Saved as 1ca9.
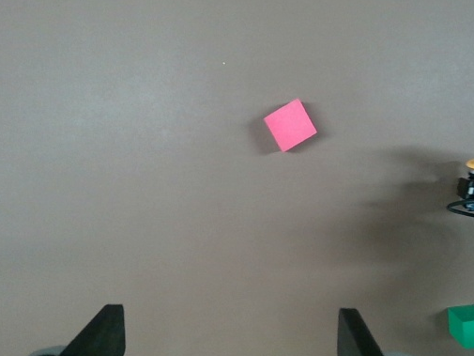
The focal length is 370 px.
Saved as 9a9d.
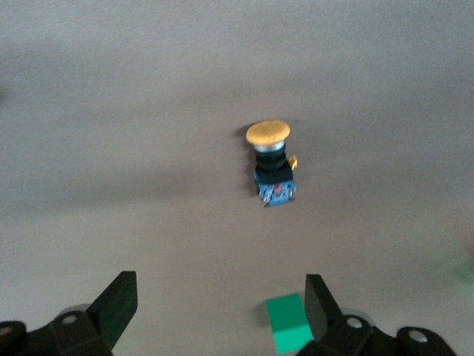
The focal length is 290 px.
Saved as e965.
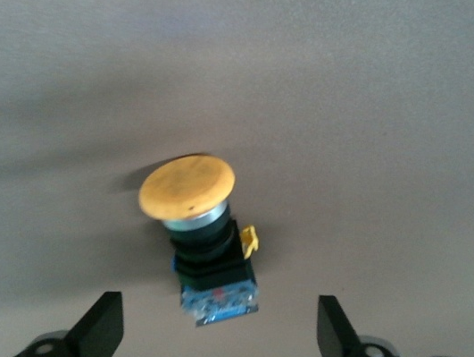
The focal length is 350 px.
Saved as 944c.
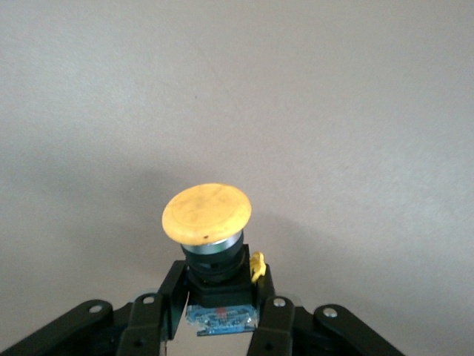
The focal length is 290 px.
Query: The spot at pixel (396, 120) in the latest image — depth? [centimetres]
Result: 21.6
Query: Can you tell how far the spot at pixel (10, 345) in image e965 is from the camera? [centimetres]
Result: 19.7
